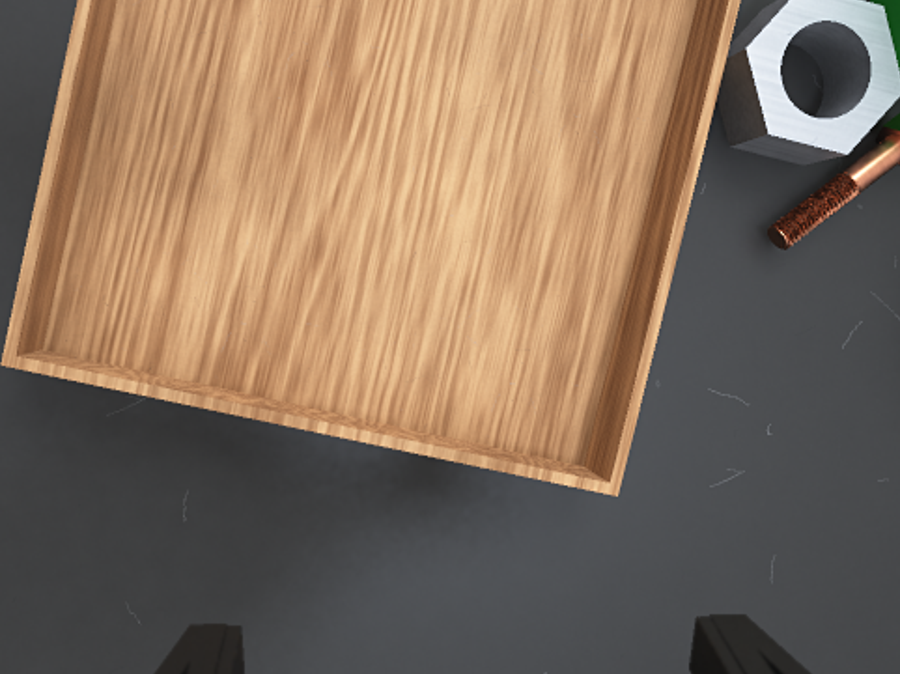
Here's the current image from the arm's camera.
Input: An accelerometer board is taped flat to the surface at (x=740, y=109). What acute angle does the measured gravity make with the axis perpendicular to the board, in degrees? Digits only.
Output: 90
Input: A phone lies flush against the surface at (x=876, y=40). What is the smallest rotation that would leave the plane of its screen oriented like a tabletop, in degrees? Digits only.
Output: 1
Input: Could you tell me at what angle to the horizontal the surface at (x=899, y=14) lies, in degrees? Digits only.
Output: 90
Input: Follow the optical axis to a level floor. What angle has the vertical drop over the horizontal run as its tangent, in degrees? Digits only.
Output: 80
